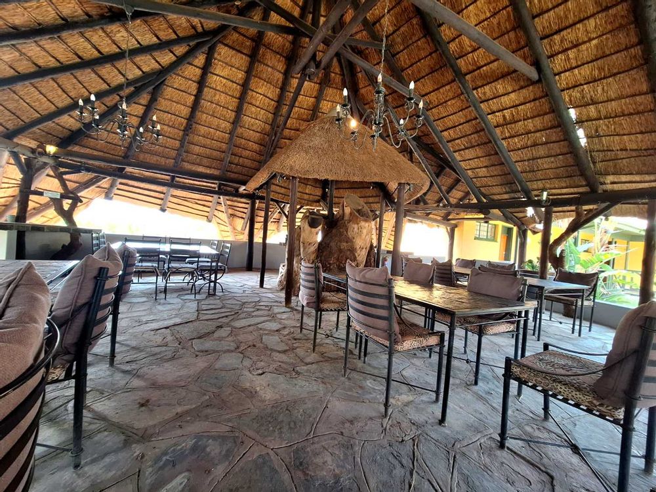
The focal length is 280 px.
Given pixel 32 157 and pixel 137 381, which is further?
pixel 32 157

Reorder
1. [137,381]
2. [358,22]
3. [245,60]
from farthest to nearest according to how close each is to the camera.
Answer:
[245,60] → [358,22] → [137,381]

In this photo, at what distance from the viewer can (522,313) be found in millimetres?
2963

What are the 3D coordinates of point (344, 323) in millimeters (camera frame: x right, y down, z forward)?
(270, 1243, 4449)

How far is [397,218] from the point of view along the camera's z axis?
5.93 meters

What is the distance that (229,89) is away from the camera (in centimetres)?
661

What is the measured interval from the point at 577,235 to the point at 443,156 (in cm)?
712

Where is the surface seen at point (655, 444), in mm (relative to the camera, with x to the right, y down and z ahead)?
(1980, 1202, 1671)

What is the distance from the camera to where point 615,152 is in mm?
5160

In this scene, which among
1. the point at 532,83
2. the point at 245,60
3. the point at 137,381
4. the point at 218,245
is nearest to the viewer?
the point at 137,381

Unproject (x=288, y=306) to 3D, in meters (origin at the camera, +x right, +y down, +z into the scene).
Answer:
(-0.74, 1.12, 5.11)

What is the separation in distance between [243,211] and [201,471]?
10.9 m

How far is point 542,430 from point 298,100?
7.78 m

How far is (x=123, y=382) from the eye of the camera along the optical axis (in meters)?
2.27

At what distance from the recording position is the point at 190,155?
26.3ft

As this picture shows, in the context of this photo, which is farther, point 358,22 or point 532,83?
point 532,83

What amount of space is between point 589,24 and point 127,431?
271 inches

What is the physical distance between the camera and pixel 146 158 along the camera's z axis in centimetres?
771

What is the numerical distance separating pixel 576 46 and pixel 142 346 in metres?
7.15

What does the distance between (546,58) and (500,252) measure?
1385 cm

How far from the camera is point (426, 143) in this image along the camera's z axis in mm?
7844

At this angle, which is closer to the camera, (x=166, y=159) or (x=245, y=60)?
(x=245, y=60)

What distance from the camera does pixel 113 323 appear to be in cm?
256
